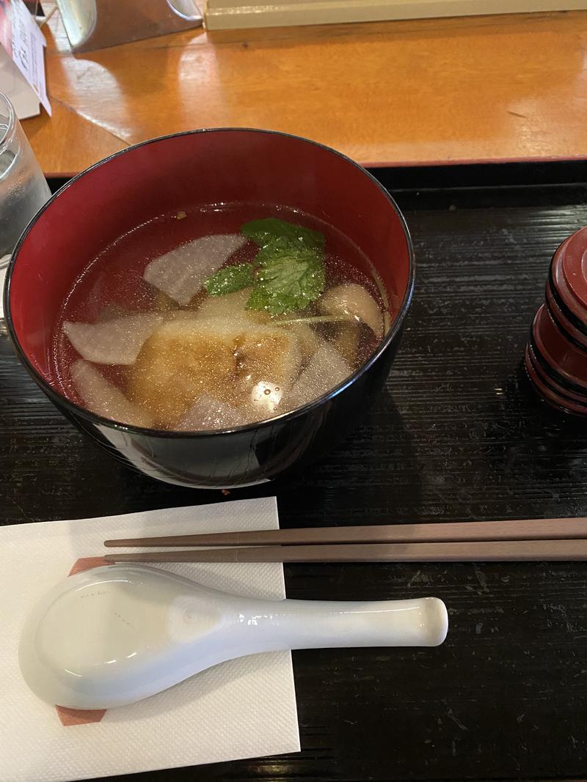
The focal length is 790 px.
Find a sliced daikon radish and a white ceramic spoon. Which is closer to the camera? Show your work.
Sliced daikon radish: at (113, 338), depth ≈ 29.3 cm
White ceramic spoon: at (186, 633), depth ≈ 23.7 cm
Compare the depths: 23.7 < 29.3
Answer: white ceramic spoon
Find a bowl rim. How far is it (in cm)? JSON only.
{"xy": [229, 431], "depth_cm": 21.5}
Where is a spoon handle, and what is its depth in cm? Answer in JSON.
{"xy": [353, 624], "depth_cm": 24.6}
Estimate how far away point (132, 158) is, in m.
0.29
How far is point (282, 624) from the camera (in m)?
0.24
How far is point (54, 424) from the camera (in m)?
0.30
